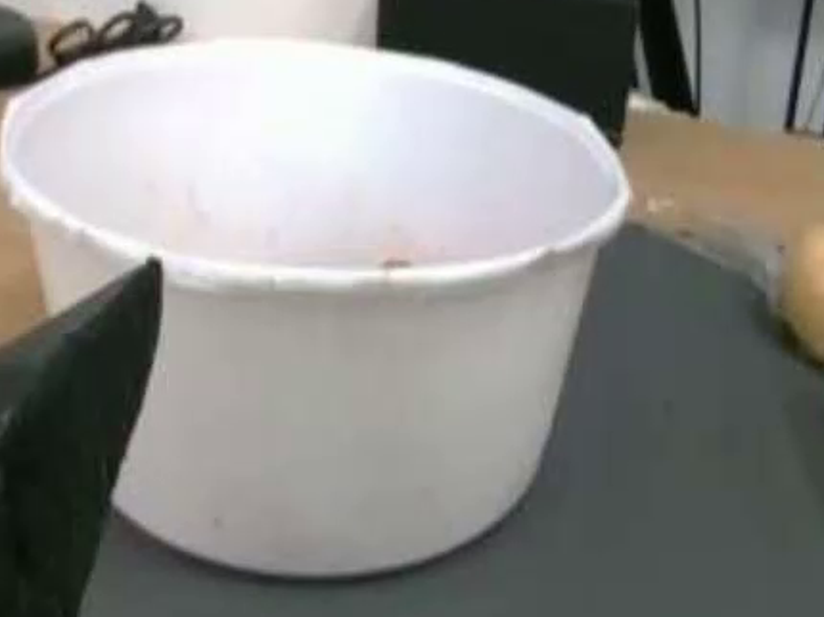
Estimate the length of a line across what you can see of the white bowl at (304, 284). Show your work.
Actual size ≈ 21.6 cm
Edge pixels: (280, 574), (324, 45)
Apparent size = √((324 − 280)² + (574 − 45)²) = 531 px
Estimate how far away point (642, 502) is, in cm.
36.3
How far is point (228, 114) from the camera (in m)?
0.43
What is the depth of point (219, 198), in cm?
42.7
